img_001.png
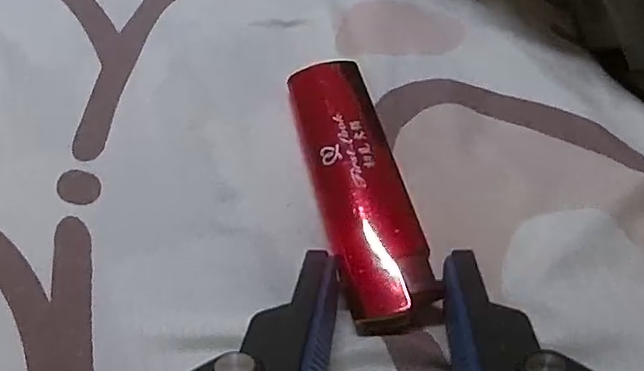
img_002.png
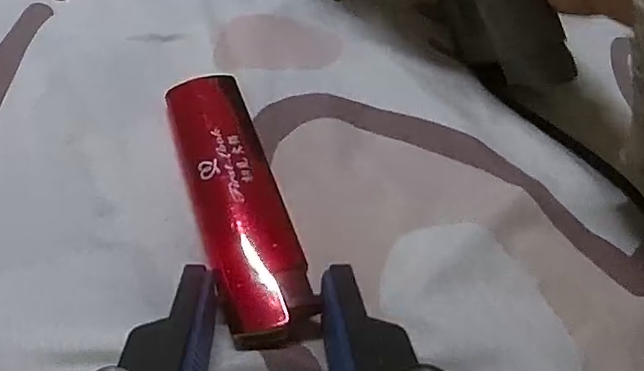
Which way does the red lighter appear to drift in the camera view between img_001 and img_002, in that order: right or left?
left
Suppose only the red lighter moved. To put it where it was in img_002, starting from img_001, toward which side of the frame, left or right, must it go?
left
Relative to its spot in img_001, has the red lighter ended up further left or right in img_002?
left
